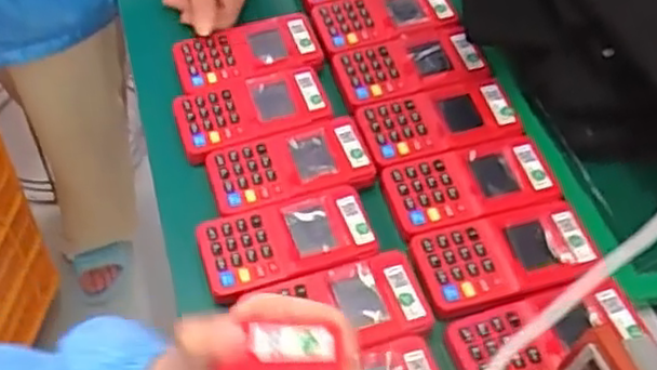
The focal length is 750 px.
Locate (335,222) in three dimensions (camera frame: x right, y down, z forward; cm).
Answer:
(0.4, 2.7, 54.4)

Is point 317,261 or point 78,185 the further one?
point 78,185

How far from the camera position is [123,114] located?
39.28 inches

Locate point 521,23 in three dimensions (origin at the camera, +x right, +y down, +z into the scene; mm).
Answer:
(141, -120, 575)

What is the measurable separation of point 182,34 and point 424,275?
1.018ft

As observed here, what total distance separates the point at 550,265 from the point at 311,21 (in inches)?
11.26

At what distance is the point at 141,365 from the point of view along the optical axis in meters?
0.386

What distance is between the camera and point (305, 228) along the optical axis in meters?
0.541

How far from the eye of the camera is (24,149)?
49.88 inches

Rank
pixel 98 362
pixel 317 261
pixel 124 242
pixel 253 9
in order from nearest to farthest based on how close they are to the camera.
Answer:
pixel 98 362
pixel 317 261
pixel 253 9
pixel 124 242

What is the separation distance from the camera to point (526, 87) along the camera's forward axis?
2.097 ft

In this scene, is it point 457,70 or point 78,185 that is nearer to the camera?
point 457,70

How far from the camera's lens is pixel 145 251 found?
1.431 m

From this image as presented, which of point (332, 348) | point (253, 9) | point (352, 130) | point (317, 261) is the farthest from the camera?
point (253, 9)

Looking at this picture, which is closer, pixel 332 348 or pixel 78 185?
pixel 332 348

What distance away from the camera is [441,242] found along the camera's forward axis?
547 mm

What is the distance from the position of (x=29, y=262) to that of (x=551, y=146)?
28.42 inches

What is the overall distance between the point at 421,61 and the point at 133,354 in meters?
0.361

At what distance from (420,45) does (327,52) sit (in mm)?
79

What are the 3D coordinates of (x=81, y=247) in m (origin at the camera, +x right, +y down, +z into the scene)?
(-0.421, 0.107, 1.246)

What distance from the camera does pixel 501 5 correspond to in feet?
1.941

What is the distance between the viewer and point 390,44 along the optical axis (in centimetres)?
64.8

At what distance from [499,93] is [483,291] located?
0.571 ft
